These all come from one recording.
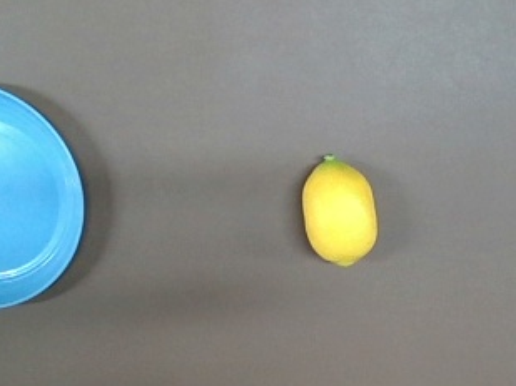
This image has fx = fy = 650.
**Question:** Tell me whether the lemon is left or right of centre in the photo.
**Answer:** right

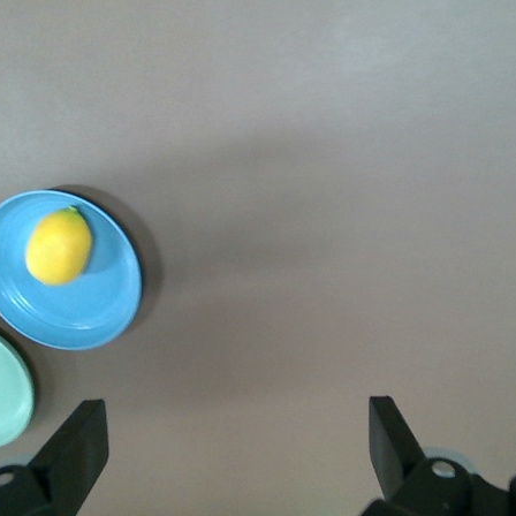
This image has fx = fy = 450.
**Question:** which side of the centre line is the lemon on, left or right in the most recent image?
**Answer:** left

